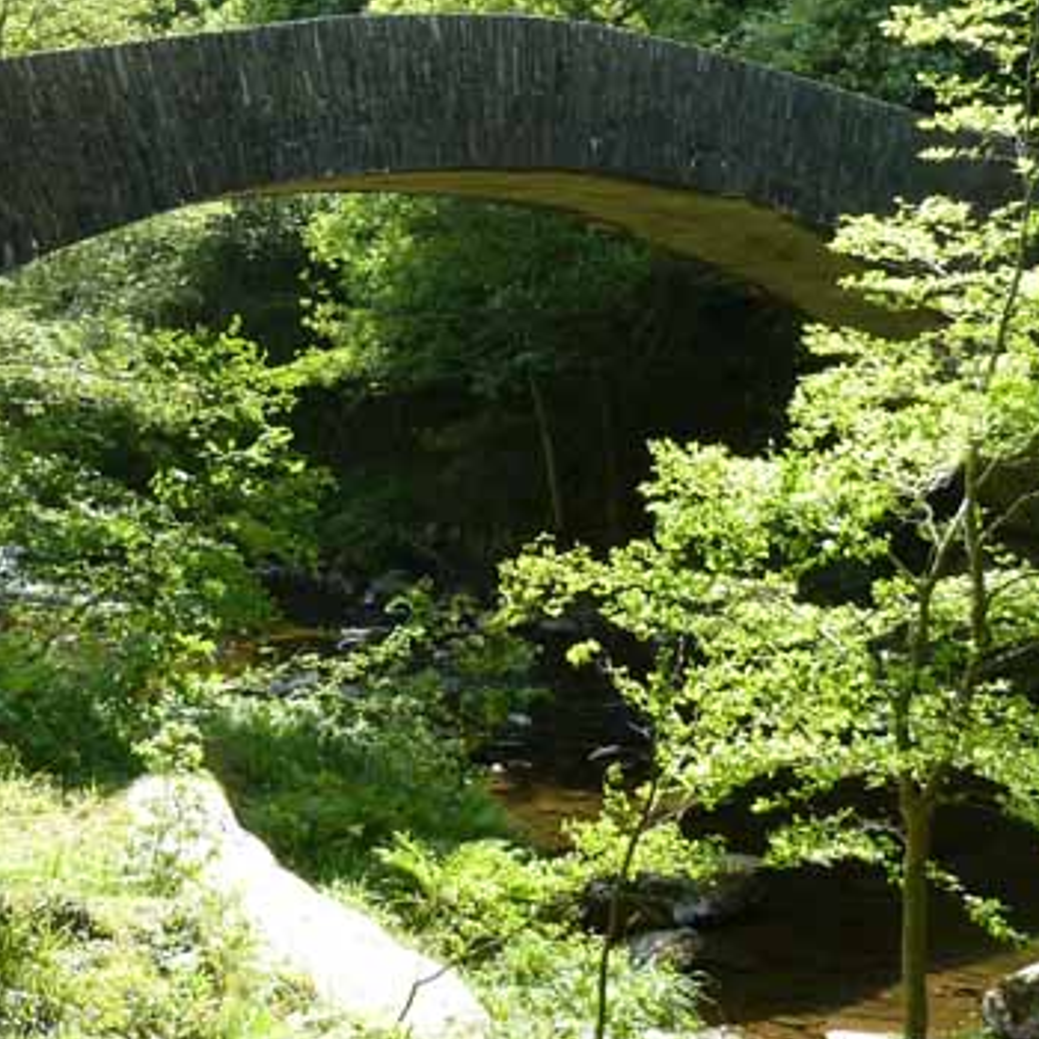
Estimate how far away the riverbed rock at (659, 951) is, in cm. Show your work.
Edges: (623, 946), (703, 946)
Physical size ≈ 38.3 cm
Apparent size = 703 - 623 = 80 px
Focal length ≈ 1500 px
Distance from the camera = focal length · physical size / apparent size = 1500 · 38.3 / 80 = 718.1 cm
